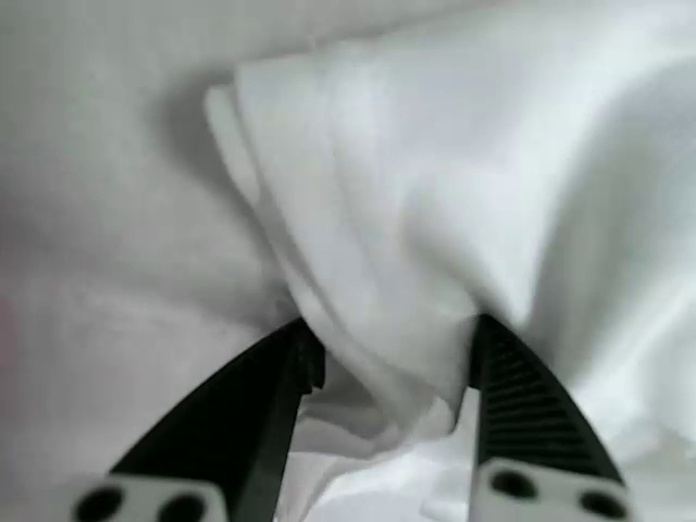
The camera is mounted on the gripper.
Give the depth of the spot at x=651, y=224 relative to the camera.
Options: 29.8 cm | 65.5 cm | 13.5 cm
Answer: 13.5 cm
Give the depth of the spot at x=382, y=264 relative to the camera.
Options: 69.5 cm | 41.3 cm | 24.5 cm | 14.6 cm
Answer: 14.6 cm
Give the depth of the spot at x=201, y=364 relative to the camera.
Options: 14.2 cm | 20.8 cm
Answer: 14.2 cm
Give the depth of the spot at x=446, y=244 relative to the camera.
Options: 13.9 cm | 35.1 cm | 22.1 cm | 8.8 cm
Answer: 13.9 cm
